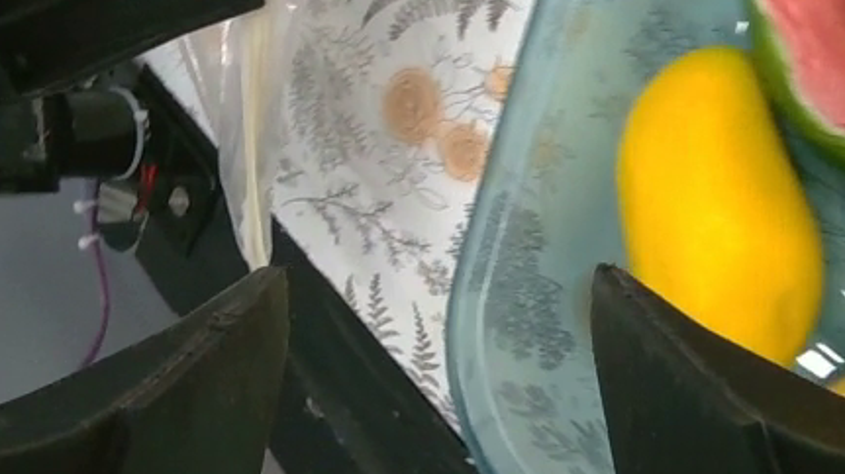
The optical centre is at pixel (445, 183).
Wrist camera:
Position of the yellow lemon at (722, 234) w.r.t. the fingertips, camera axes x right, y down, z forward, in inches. 3.5, -0.1, 3.8
